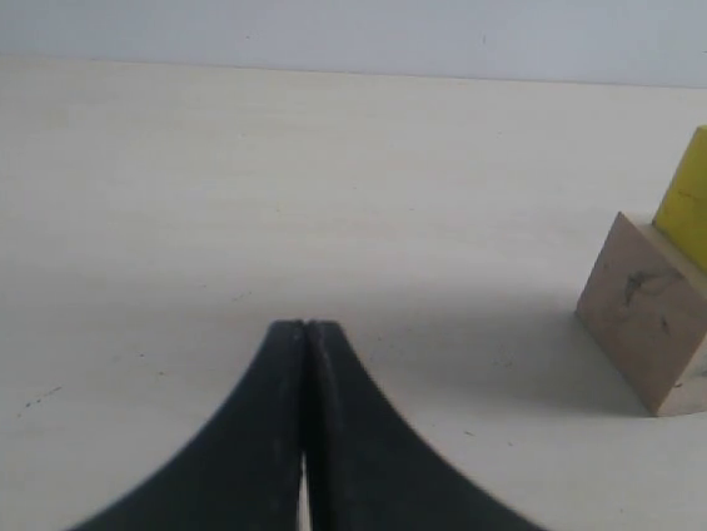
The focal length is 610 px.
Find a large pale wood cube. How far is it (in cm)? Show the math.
Pixel: (641, 306)
Edge pixels: (641, 221), (641, 401)
Apparent size = 401 - 221 = 180 px
Physical size ≈ 9.6 cm
Distance = focal length * physical size / apparent size = 610 * 9.6 / 180 = 32.5 cm
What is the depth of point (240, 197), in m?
0.463
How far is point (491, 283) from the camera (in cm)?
40.3
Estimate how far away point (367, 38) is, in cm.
65.4
